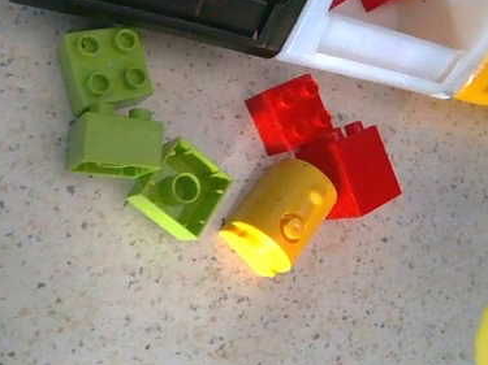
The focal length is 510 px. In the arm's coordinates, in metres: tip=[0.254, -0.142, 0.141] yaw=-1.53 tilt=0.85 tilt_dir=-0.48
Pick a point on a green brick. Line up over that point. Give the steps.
Green brick: at (181, 194)
Going straight down, the gripper lands at: (66, 289)
Error right in the picture ≈ 0.042 m
Error up in the picture ≈ 0.040 m
Picture right, in the arm's axes = (cos(yaw), sin(yaw)) = (cos(-1.53), sin(-1.53)) = (0.041, -0.999)
Picture up, in the arm's axes = (-sin(yaw), cos(yaw)) = (0.999, 0.041)
Move = error right × picture right + error up × picture up = 0.042 × (0.041, -0.999) + 0.040 × (0.999, 0.041) = (0.042, -0.040) m
New position = tip + move = (0.254, -0.142) + (0.042, -0.040) = (0.296, -0.182) m
Distance to move = √(0.042² + (-0.040)²) = 0.058 m
Lined up before moving (within 0.02 m)? 0.058 ≥ 0.02, so no
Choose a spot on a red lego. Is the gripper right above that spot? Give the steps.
Red lego: at (290, 116)
Going straight down, the gripper lands at: (66, 289)
Error right in the picture ≈ 0.097 m
Error up in the picture ≈ 0.082 m
Picture right, in the arm's axes = (cos(yaw), sin(yaw)) = (cos(-1.53), sin(-1.53)) = (0.041, -0.999)
Picture up, in the arm's axes = (-sin(yaw), cos(yaw)) = (0.999, 0.041)
Move = error right × picture right + error up × picture up = 0.097 × (0.041, -0.999) + 0.082 × (0.999, 0.041) = (0.086, -0.094) m
New position = tip + move = (0.254, -0.142) + (0.086, -0.094) = (0.340, -0.236) m
Distance to move = √(0.086² + (-0.094)²) = 0.127 m
Lined up (within 0.02 m)? 0.127 ≥ 0.02, so no
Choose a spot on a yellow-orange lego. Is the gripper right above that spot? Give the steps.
Yellow-orange lego: at (271, 226)
Going straight down, the gripper lands at: (66, 289)
Error right in the picture ≈ 0.079 m
Error up in the picture ≈ 0.027 m
Picture right, in the arm's axes = (cos(yaw), sin(yaw)) = (cos(-1.53), sin(-1.53)) = (0.041, -0.999)
Picture up, in the arm's axes = (-sin(yaw), cos(yaw)) = (0.999, 0.041)
Move = error right × picture right + error up × picture up = 0.079 × (0.041, -0.999) + 0.027 × (0.999, 0.041) = (0.030, -0.078) m
New position = tip + move = (0.254, -0.142) + (0.030, -0.078) = (0.284, -0.220) m
Distance to move = √(0.030² + (-0.078)²) = 0.084 m
Lined up (within 0.02 m)? 0.084 ≥ 0.02, so no
